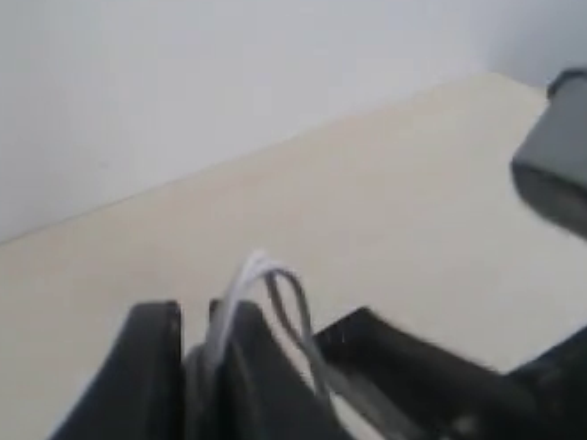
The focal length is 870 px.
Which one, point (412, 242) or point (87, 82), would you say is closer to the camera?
point (87, 82)

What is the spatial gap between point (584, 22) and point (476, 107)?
25.2 cm

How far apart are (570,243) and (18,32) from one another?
501 millimetres

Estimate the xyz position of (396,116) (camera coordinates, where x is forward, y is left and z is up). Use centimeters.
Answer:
(96.4, -11.1, 11.3)

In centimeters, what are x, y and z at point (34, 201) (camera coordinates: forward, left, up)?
(68.4, 20.7, 1.4)

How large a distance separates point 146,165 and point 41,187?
10.3 centimetres

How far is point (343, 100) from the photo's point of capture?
0.892m

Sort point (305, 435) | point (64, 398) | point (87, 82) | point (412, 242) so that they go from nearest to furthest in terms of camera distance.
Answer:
1. point (305, 435)
2. point (64, 398)
3. point (87, 82)
4. point (412, 242)

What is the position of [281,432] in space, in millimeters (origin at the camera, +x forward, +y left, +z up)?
(85, 1, -20)

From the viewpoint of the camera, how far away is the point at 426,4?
2.952 feet

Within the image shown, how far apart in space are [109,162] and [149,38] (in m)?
0.114

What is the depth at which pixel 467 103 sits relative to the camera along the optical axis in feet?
3.309

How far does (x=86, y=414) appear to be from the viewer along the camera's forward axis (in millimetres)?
87

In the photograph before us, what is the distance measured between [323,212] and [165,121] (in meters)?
0.164

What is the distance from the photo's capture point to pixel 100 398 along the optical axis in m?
0.090

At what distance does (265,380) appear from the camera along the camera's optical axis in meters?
0.095

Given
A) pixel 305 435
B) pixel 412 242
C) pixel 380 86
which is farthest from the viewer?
pixel 380 86

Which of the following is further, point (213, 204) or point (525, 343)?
point (213, 204)

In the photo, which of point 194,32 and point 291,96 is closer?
point 194,32

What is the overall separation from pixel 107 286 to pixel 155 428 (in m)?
0.598

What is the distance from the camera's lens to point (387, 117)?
3.141 feet

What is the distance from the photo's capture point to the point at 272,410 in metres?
0.089

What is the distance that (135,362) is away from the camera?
0.097 meters
